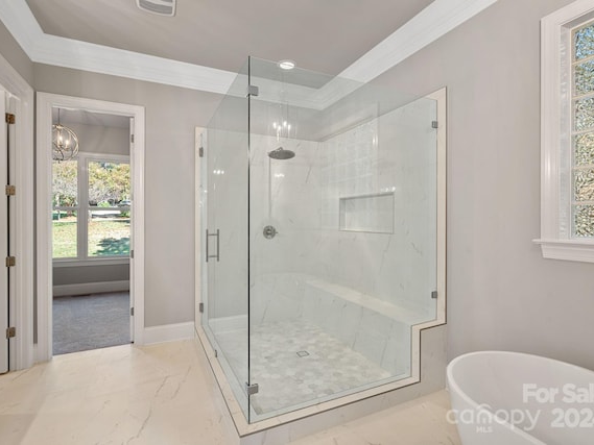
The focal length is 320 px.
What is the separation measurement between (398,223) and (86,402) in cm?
245

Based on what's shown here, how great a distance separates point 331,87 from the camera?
7.95 feet

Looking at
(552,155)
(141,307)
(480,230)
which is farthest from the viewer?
(141,307)

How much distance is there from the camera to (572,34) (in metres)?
1.62

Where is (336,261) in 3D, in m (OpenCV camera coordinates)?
(0.33, 0.33, 2.71)

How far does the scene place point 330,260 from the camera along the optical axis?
2.70 meters

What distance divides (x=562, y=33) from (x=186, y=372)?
123 inches

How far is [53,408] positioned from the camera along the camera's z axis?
2.00 metres

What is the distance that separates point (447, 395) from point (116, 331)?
10.5 ft

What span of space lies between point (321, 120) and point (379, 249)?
1.12 meters

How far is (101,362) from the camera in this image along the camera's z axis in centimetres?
265

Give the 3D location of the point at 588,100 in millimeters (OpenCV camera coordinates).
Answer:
(1424, -597, 1582)

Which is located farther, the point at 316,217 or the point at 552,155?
the point at 316,217

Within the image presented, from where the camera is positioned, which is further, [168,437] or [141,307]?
[141,307]

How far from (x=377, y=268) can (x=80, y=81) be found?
9.70 ft

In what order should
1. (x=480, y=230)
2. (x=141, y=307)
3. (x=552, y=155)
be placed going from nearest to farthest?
(x=552, y=155)
(x=480, y=230)
(x=141, y=307)

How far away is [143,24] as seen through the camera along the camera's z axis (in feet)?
7.97

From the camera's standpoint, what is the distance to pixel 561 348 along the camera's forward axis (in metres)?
1.64

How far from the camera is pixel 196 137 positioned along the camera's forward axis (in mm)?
3159

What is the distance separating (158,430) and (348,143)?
2293 millimetres

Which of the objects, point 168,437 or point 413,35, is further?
point 413,35

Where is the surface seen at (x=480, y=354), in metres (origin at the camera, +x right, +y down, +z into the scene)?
(0.91, 0.66, 1.60)

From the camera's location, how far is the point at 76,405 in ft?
6.66
